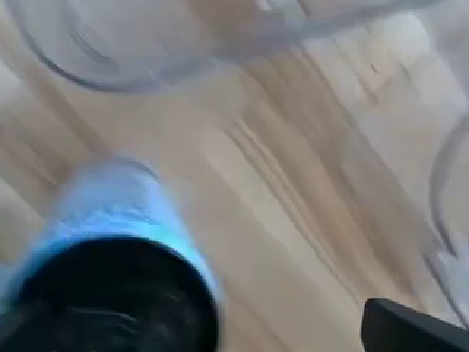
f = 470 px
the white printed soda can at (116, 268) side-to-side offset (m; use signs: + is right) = -0.022
